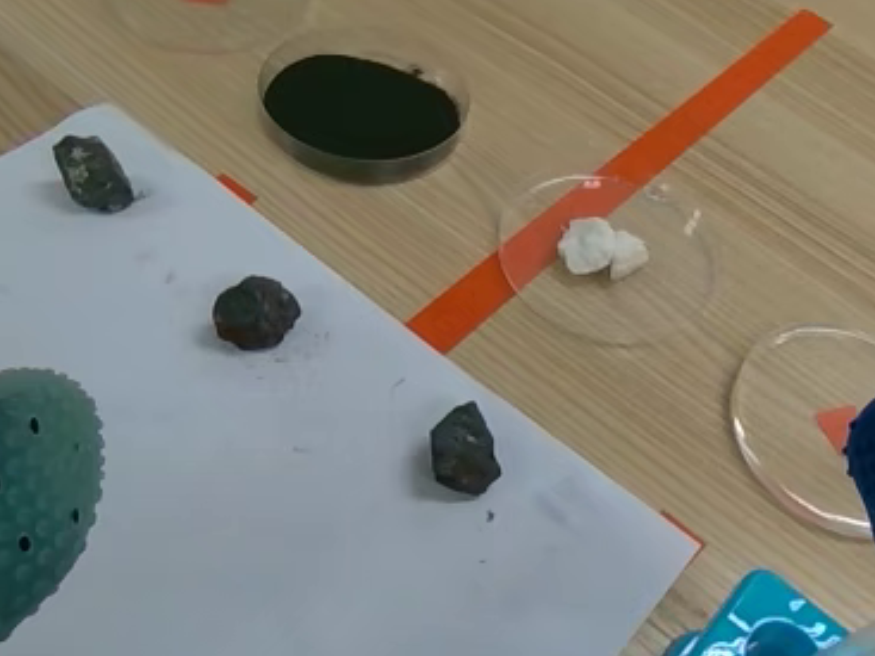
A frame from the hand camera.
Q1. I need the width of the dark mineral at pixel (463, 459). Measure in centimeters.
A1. 2.0 centimeters

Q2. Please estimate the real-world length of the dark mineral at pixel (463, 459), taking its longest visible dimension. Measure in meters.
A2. 0.028 meters

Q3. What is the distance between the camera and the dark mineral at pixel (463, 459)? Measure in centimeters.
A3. 30.2 centimeters

